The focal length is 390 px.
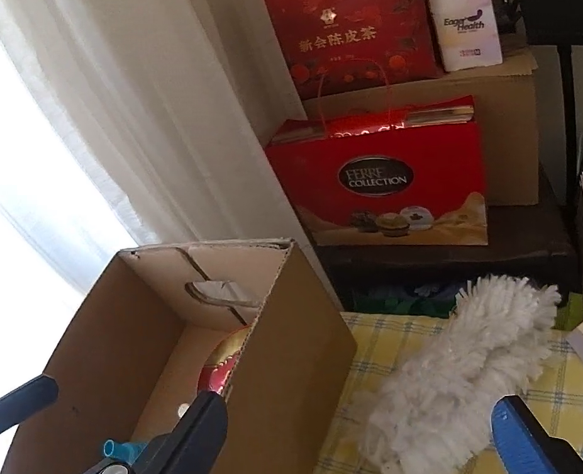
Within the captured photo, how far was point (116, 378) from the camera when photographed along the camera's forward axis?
0.395 m

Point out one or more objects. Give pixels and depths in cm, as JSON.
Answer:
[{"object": "sheer curtain", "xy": [73, 81], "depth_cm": 27.7}]

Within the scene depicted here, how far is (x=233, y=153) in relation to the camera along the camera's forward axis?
464 mm

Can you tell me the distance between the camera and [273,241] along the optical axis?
0.279 m

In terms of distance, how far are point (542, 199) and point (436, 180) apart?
25.7 cm

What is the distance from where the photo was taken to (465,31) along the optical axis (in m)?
0.489

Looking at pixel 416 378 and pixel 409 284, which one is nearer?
pixel 416 378

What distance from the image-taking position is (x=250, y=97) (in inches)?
23.52

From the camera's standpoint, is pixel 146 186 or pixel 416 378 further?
pixel 146 186

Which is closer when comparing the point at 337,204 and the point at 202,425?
the point at 202,425

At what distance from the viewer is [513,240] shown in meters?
0.575

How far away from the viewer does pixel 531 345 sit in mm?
241

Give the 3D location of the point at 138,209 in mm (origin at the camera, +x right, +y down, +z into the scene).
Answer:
(-146, -29, 347)

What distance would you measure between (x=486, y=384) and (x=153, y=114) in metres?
0.381

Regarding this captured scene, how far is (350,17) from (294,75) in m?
0.137

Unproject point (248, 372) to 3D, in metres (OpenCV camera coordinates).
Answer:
(-0.027, 0.079, 0.220)

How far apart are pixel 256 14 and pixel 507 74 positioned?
38.2cm

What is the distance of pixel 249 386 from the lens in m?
0.220
